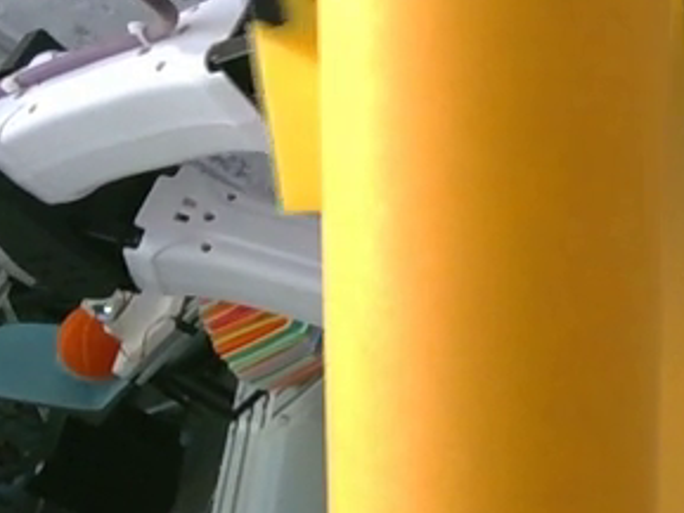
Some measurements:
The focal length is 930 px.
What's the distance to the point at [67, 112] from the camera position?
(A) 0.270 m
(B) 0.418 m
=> (B) 0.418 m
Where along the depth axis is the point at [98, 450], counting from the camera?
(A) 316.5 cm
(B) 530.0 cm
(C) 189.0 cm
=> (A) 316.5 cm
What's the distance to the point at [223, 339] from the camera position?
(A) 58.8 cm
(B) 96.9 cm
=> (B) 96.9 cm
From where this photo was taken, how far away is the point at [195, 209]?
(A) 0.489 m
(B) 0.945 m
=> (A) 0.489 m
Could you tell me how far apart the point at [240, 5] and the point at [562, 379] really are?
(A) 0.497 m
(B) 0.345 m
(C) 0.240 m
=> (B) 0.345 m
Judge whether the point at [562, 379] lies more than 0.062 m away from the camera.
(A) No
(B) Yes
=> (A) No
